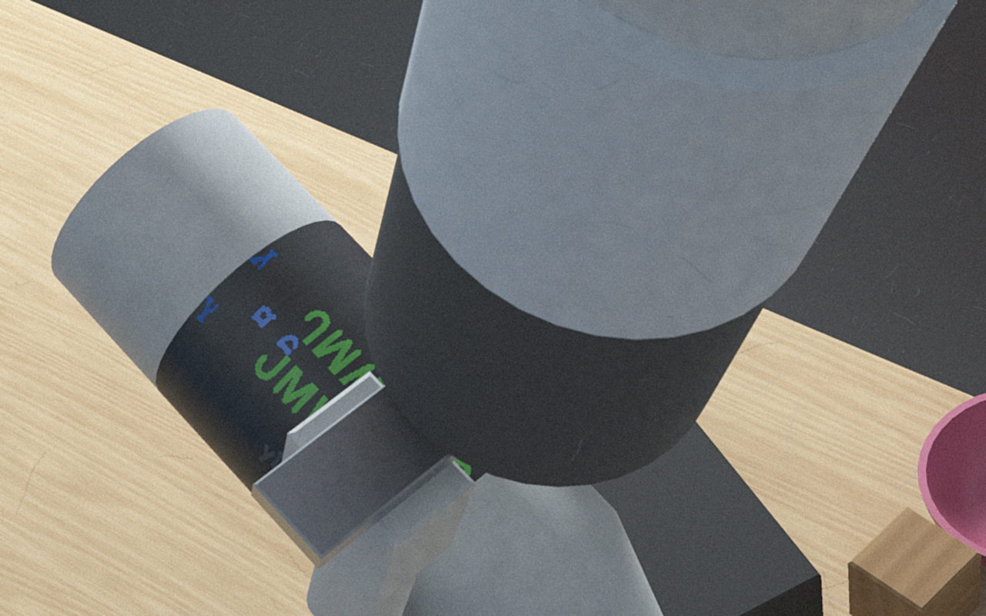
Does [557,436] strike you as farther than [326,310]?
No

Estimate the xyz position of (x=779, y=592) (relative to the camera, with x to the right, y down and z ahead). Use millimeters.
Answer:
(101, 101, 770)

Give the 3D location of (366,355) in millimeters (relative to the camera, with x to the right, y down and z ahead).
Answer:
(-29, 11, 500)

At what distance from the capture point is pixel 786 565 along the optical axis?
0.78 meters

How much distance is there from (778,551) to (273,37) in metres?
1.44

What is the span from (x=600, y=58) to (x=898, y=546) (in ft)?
1.68

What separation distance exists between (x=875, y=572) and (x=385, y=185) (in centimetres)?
32.3

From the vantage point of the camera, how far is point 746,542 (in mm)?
787

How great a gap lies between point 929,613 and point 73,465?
354 millimetres

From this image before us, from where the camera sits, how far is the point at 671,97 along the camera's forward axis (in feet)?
0.95

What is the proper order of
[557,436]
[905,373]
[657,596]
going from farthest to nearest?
[905,373], [657,596], [557,436]

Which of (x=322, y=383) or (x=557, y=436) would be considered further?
(x=322, y=383)

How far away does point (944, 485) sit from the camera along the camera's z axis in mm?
808

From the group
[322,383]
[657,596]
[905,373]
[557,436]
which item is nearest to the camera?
[557,436]

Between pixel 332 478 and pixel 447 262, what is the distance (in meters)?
0.06

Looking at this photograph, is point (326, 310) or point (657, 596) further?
point (657, 596)

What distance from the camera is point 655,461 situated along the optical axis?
2.684 feet

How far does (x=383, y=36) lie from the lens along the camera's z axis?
212.1 cm

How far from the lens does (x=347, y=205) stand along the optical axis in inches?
38.51

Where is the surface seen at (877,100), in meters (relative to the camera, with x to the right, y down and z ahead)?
(0.053, -0.029, 0.303)

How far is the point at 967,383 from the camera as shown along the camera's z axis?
1.72 meters

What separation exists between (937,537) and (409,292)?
0.44m

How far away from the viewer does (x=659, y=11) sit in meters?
0.28
